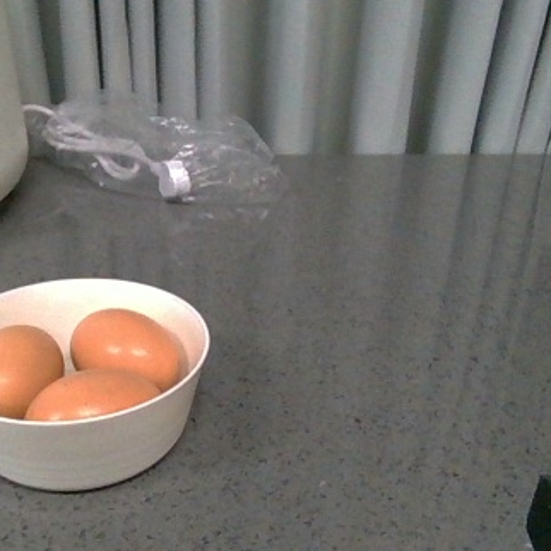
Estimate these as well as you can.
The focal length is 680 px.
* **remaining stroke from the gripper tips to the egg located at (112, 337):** 191 mm
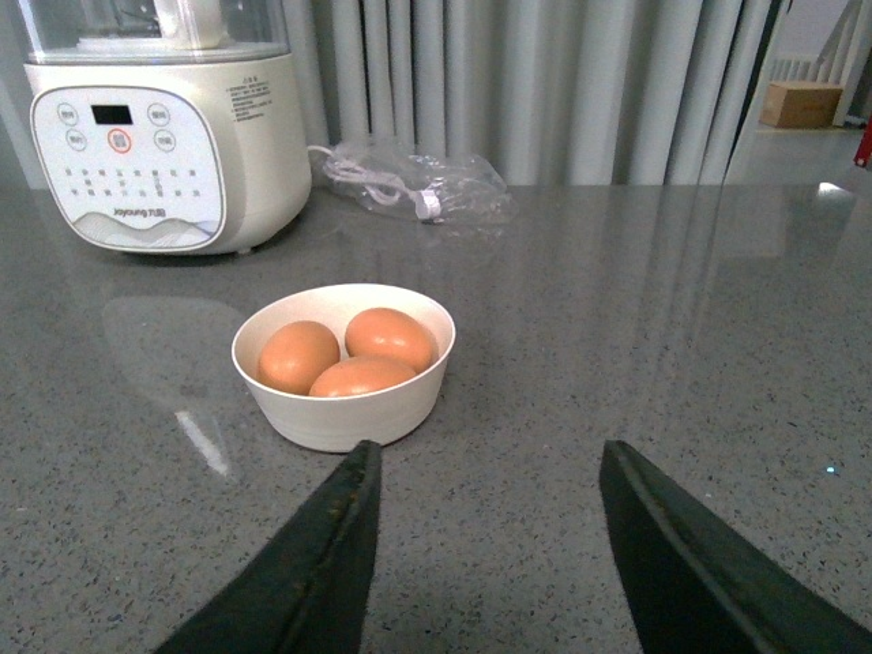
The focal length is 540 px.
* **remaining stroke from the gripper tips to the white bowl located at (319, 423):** 123 mm
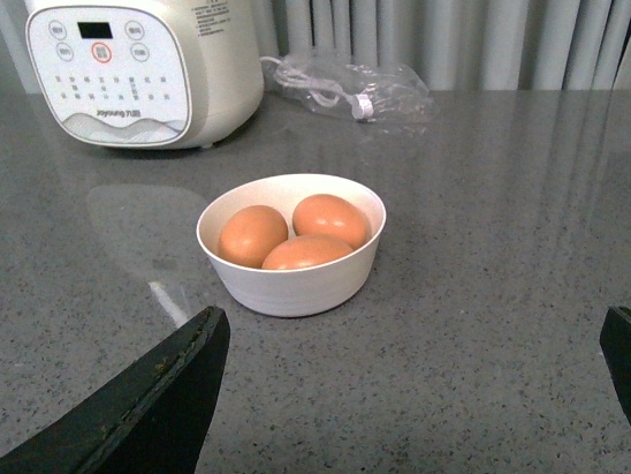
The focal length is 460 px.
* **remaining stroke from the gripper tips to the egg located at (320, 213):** 191 mm
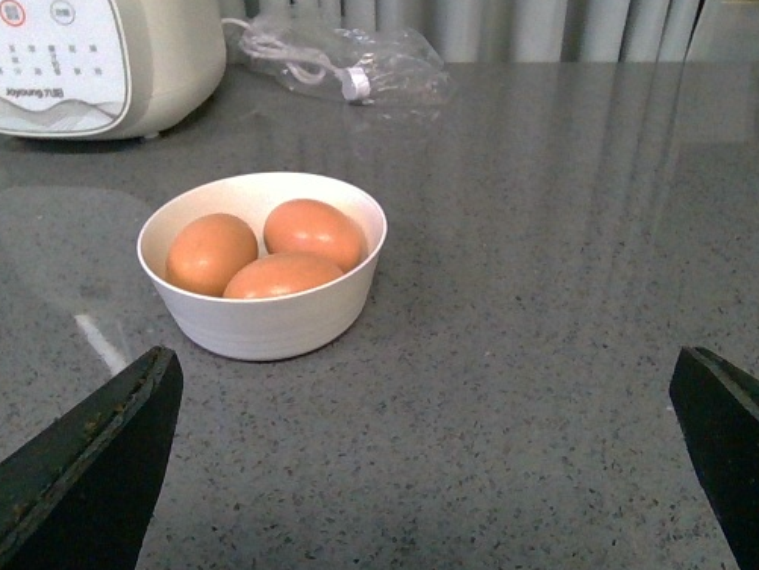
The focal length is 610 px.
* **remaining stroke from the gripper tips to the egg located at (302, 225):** 190 mm
